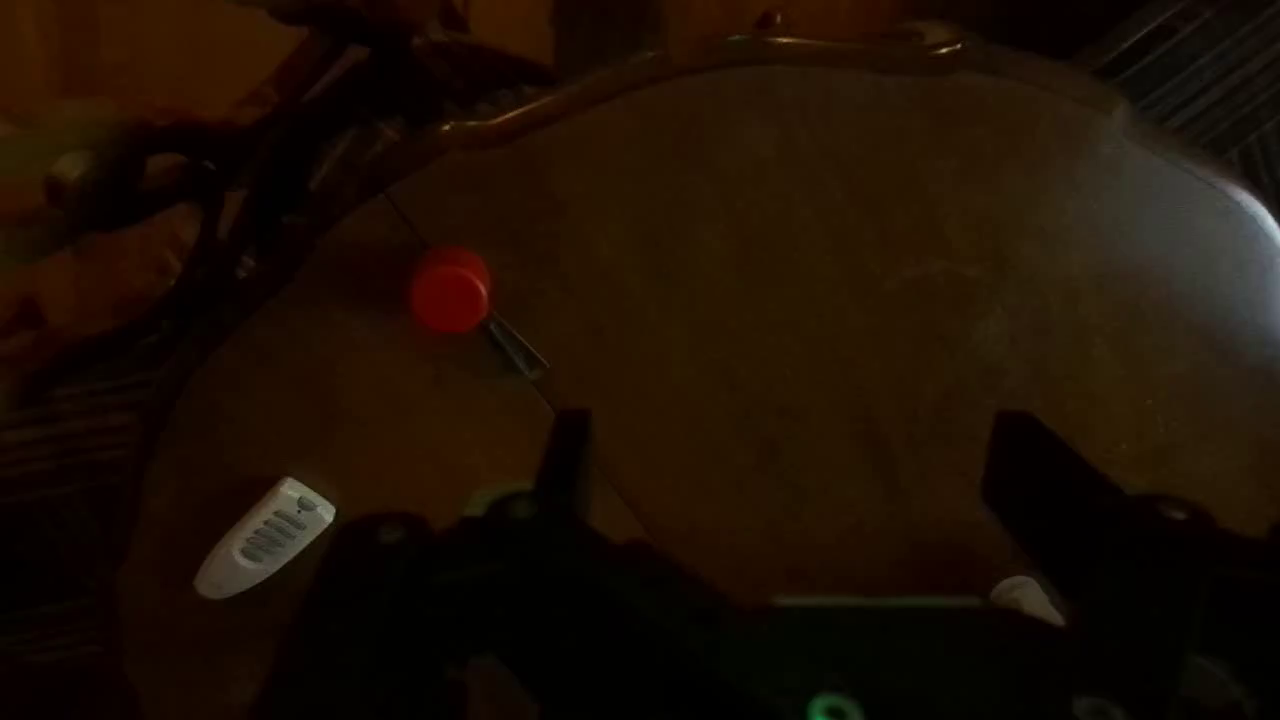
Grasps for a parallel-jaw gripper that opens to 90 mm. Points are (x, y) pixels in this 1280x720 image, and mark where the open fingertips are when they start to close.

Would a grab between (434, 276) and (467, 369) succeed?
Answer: No

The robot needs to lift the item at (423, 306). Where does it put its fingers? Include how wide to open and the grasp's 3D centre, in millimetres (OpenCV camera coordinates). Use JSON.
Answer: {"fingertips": [[399, 267], [503, 298]], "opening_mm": 74, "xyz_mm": [-136, -56, 516]}

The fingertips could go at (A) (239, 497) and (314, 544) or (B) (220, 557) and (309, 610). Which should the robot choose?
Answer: A

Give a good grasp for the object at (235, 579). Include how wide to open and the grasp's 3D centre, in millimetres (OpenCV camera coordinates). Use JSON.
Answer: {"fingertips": [[212, 508], [310, 561]], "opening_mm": 87, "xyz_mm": [-310, 140, 595]}

